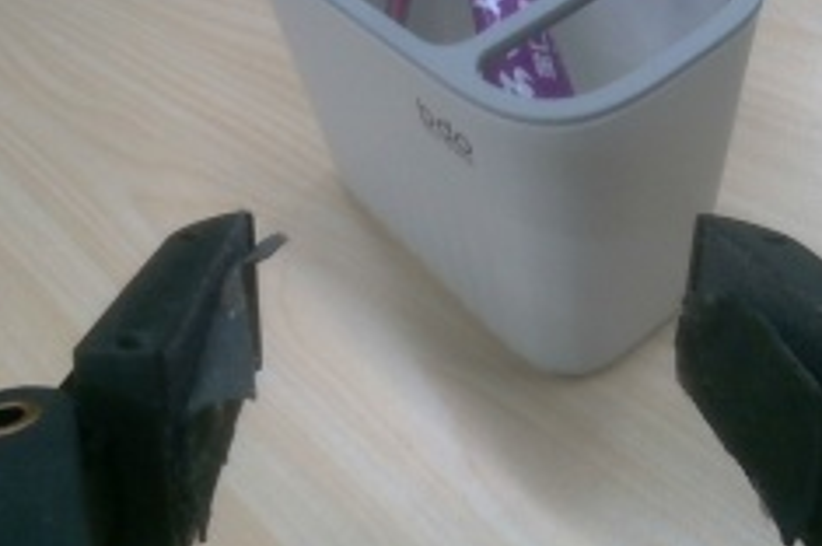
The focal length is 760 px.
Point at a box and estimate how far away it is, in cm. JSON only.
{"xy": [543, 194], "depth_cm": 17.5}
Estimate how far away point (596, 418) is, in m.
0.23
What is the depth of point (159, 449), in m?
0.07
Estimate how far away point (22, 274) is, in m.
0.31
